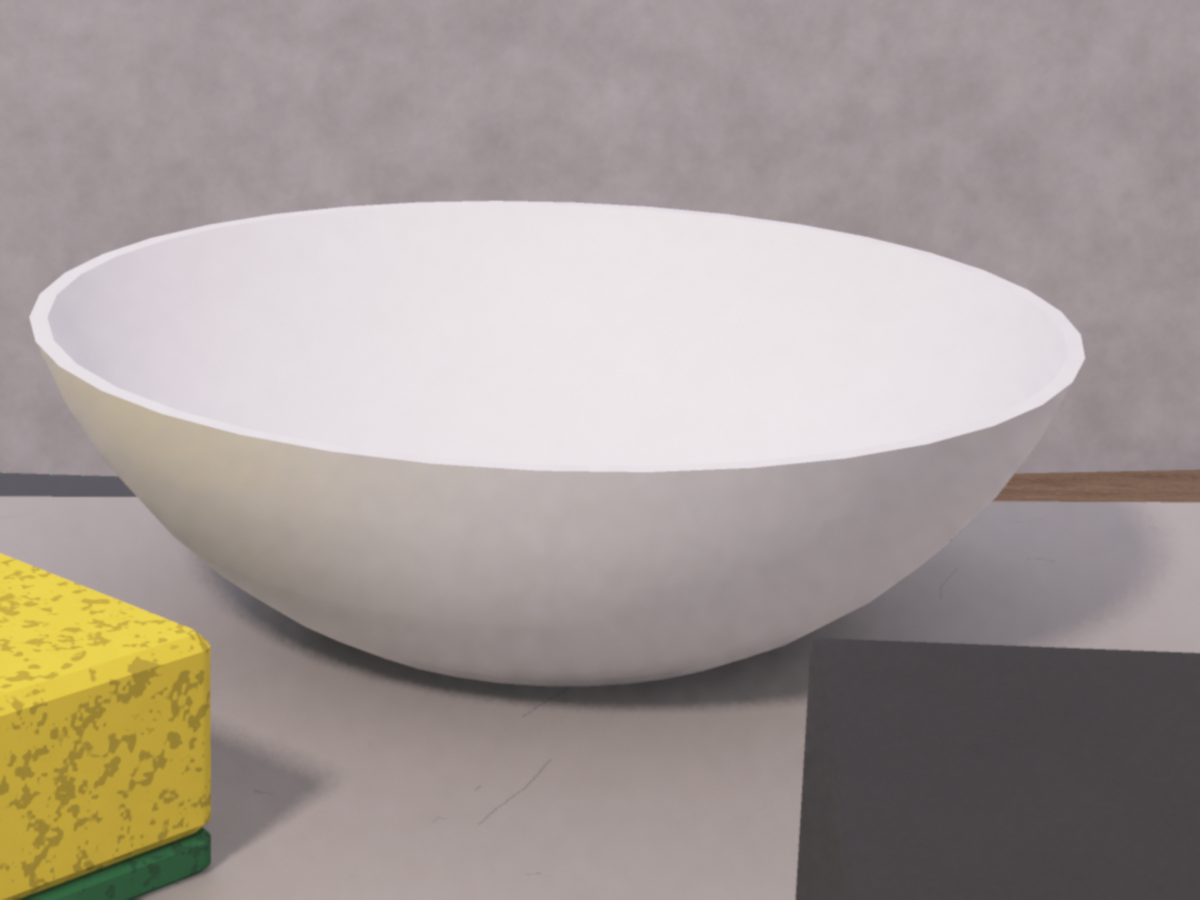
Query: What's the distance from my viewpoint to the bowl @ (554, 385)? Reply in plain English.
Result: That's 0.61 metres.
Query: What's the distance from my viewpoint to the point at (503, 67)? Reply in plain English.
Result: That's 2.89 metres.
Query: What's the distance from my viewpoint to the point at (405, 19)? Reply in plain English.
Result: That's 2.85 metres.
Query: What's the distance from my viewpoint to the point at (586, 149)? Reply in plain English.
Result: That's 2.92 metres.
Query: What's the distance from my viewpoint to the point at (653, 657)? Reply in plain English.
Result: That's 0.49 metres.
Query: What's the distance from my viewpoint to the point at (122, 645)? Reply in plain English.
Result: That's 0.42 metres.
